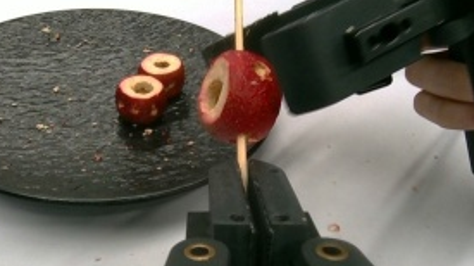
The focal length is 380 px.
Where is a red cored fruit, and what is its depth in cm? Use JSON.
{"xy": [238, 97], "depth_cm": 10.5}
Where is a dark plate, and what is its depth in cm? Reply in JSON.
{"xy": [12, 114], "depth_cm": 21.2}
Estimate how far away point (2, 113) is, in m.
0.211
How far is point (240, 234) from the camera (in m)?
0.078
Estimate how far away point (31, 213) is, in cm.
18.0
